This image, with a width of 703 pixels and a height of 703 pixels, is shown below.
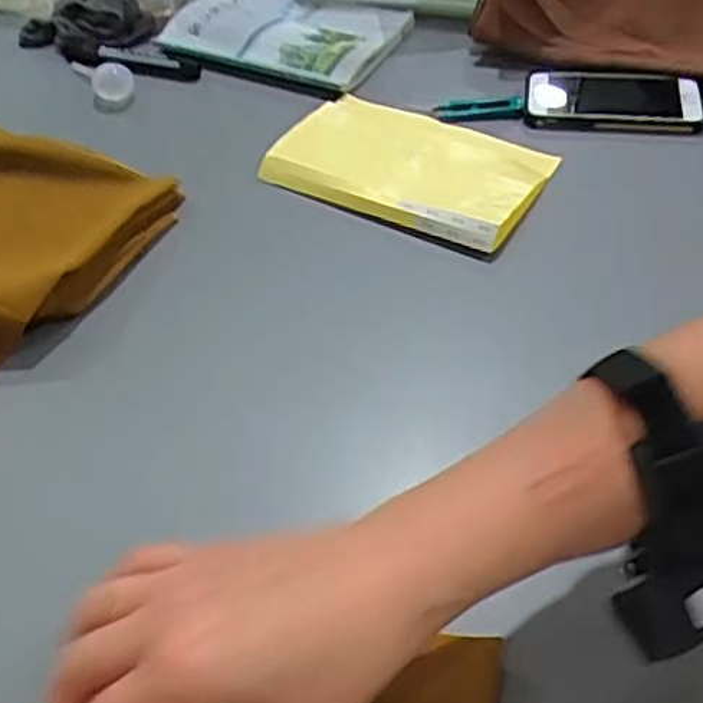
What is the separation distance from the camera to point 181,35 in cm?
71.5

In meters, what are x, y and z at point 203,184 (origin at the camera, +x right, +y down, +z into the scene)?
(-0.121, -0.136, 0.668)

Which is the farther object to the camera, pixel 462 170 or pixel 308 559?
pixel 462 170

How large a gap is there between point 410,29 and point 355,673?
1.851 ft

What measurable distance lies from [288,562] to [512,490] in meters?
0.09

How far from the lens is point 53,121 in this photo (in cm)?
71.3

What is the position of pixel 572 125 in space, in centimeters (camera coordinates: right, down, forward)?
(16.9, -17.2, 62.5)

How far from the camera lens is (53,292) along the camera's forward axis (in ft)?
1.68

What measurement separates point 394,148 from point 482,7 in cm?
14.9

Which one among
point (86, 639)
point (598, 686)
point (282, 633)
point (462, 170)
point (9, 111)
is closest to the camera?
point (282, 633)

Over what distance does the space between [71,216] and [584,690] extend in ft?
1.40

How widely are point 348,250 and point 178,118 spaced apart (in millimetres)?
202

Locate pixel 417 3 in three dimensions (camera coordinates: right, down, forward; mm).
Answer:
(59, -308, 723)

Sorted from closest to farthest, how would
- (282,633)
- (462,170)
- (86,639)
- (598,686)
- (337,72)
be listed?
(282,633) < (86,639) < (598,686) < (462,170) < (337,72)

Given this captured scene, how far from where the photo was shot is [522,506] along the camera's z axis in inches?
11.93

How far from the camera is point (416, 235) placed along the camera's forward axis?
1.850 ft

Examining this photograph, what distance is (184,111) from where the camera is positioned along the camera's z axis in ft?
2.23

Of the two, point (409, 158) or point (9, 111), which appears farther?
point (9, 111)

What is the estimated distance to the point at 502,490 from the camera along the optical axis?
310mm

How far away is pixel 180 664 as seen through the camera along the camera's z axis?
28.3 centimetres

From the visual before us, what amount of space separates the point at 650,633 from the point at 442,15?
57.6cm

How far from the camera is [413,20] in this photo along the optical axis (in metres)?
0.69
